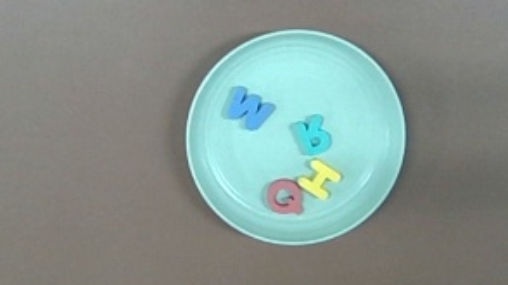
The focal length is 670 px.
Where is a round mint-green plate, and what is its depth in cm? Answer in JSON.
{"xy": [310, 73], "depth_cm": 62.1}
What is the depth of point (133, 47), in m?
0.623
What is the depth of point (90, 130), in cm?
63.4
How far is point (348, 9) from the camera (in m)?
0.618
